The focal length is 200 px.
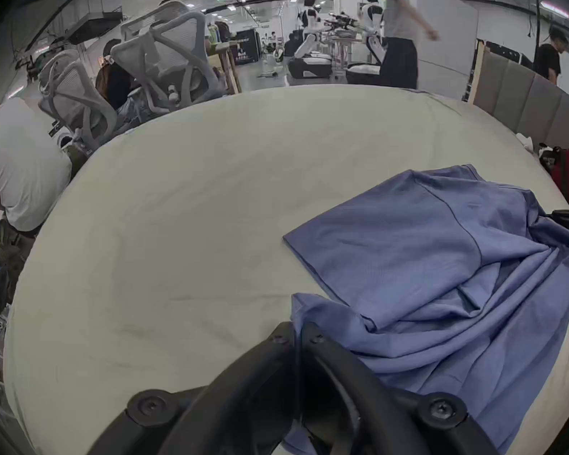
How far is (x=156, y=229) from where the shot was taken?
260 millimetres

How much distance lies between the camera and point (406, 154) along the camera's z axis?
0.314m

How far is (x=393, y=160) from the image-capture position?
0.304m

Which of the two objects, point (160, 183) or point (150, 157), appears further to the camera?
point (150, 157)

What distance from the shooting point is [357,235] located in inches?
8.26

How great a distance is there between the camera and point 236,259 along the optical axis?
213mm

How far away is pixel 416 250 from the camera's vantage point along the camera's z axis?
185 millimetres

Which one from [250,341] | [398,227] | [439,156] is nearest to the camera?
[250,341]

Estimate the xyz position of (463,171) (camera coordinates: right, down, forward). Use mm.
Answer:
(302, -100, 253)

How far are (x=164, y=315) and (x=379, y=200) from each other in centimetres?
28.2

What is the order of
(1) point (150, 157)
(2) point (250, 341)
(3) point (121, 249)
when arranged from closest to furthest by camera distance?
(2) point (250, 341) < (3) point (121, 249) < (1) point (150, 157)

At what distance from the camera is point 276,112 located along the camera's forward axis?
483 millimetres

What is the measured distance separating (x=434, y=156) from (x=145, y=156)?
66.8 centimetres

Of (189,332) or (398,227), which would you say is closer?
(189,332)

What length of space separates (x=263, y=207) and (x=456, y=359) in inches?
10.45

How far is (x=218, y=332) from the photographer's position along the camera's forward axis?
164mm

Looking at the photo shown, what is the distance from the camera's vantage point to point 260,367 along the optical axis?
0.068 metres

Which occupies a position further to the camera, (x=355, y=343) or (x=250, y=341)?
(x=250, y=341)

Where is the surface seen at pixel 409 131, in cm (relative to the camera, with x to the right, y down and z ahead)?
(28.0, -22.3, 37.7)

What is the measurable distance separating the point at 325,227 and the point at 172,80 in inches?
48.11

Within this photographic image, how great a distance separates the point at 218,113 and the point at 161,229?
1.497 feet

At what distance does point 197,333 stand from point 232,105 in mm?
666

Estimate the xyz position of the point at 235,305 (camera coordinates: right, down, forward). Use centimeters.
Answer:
(-4.6, 7.3, 17.9)
